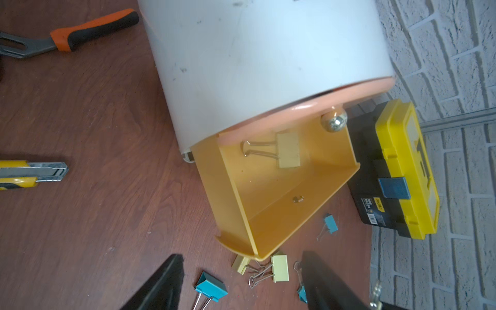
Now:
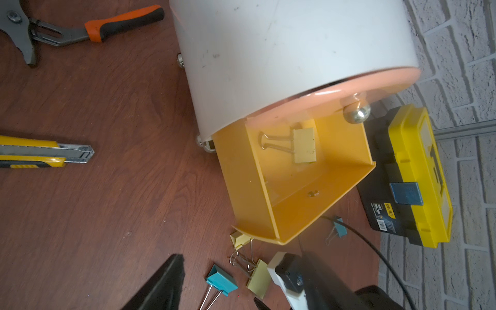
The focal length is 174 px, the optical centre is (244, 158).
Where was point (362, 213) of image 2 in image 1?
[353, 208]
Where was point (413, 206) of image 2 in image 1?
[401, 200]
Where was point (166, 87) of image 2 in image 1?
[145, 95]
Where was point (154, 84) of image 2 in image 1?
[132, 92]
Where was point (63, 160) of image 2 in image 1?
[34, 180]
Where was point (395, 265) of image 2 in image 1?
[386, 256]
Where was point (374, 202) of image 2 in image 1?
[364, 197]
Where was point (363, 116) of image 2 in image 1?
[341, 124]
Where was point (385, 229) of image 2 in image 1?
[375, 222]
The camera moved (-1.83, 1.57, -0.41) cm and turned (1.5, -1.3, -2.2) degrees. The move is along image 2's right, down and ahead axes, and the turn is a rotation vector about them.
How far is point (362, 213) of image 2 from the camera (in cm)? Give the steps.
Same point in image 1: (353, 208)
Lens distortion: small
With the camera's turn undone = (353, 208) rotated by (-1.5, 1.3, 2.2) degrees = (357, 218)
Disparity in x = 357 - 362 = -5 px, too small to triangulate
Estimated depth ≈ 58.2 cm
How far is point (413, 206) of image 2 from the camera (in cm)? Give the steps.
Same point in image 1: (401, 200)
Lens distortion: small
With the camera's turn undone = (401, 200) rotated by (-1.5, 1.3, 2.2) degrees = (408, 212)
Disparity in y = 212 - 206 = 6 px, too small to triangulate
Estimated depth ≈ 46.0 cm
